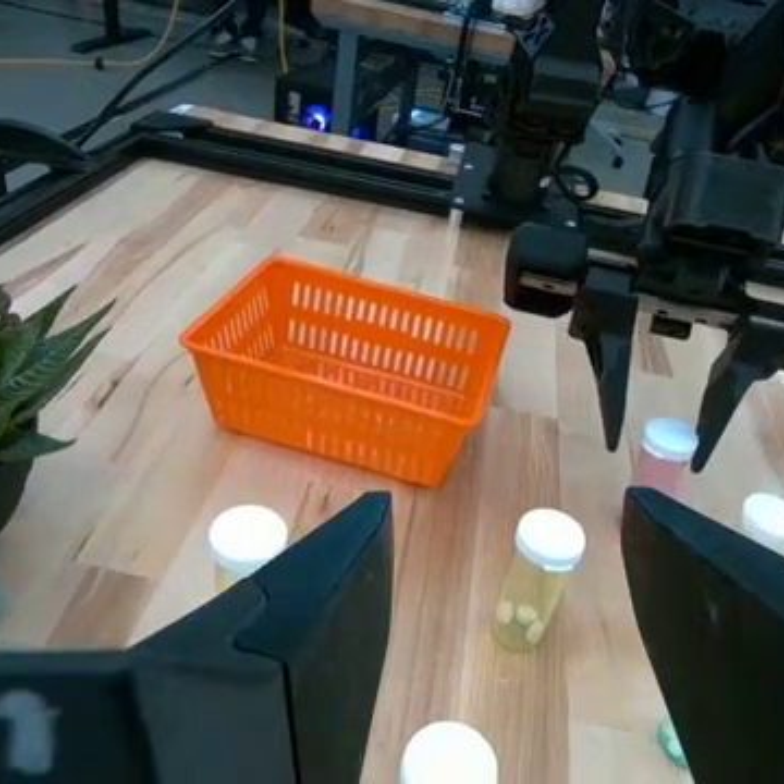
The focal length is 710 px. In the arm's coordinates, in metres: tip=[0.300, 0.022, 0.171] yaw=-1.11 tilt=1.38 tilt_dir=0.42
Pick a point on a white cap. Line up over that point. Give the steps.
White cap: at (549, 536)
Going straight down, the gripper lands: below the image
Gap right in the image ≈ 0.048 m
Gap up in the image ≈ 0.120 m
Image right, in the arm's axes = (cos(yaw), sin(yaw)) = (cos(-1.11), sin(-1.11)) = (0.445, -0.896)
Image up, in the arm's axes = (-sin(yaw), cos(yaw)) = (0.896, 0.445)
Move = gap right · image right + gap up · image up = 0.048 · (0.445, -0.896) + 0.120 · (0.896, 0.445) = (0.129, 0.010) m
New position = tip + move = (0.300, 0.022) + (0.129, 0.010) = (0.429, 0.032) m
Length of the move = √(0.129² + 0.010²) = 0.129 m
Lined up to begin with (within 0.02 m)? 0.129 ≥ 0.02, so no
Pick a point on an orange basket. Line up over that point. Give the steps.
Orange basket: at (343, 390)
Going straight down, the gripper lands: below the image
Gap right in the image ≈ -0.043 m
Gap up in the image ≈ 0.202 m
Image right, in the arm's axes = (cos(yaw), sin(yaw)) = (cos(-1.11), sin(-1.11)) = (0.445, -0.896)
Image up, in the arm's axes = (-sin(yaw), cos(yaw)) = (0.896, 0.445)
Move = gap right · image right + gap up · image up = -0.043 · (0.445, -0.896) + 0.202 · (0.896, 0.445) = (0.162, 0.128) m
New position = tip + move = (0.300, 0.022) + (0.162, 0.128) = (0.462, 0.150) m
Length of the move = √(0.162² + 0.128²) = 0.206 m
Lined up to begin with (within 0.02 m)? 0.206 ≥ 0.02, so no
